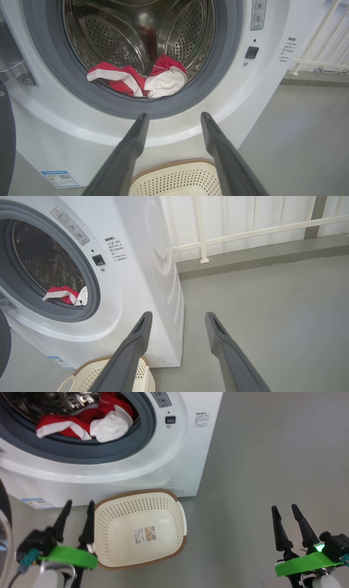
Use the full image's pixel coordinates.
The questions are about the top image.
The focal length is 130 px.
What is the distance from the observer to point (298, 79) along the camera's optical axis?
115.2cm

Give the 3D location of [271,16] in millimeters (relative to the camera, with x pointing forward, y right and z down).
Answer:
(213, 162, -132)

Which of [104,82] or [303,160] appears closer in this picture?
[104,82]

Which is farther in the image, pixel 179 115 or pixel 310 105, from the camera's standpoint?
pixel 310 105

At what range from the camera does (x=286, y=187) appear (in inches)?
18.98

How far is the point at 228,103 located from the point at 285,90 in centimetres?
110.8

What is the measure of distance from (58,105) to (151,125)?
0.621 ft

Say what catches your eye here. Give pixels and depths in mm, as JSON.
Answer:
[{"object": "clothes", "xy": [166, 83], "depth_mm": 339}]

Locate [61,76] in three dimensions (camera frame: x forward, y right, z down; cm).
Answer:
(21.2, -18.5, -3.0)

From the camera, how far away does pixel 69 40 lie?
226 millimetres

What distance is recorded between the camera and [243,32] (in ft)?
0.74

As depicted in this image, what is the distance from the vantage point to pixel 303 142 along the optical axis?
659 mm

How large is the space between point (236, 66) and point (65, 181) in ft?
1.88

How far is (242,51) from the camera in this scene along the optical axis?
245 mm

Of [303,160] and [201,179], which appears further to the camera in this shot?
[303,160]

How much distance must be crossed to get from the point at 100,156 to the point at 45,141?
123 millimetres

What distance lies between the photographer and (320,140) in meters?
0.68

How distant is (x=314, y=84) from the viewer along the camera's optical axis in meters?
1.18
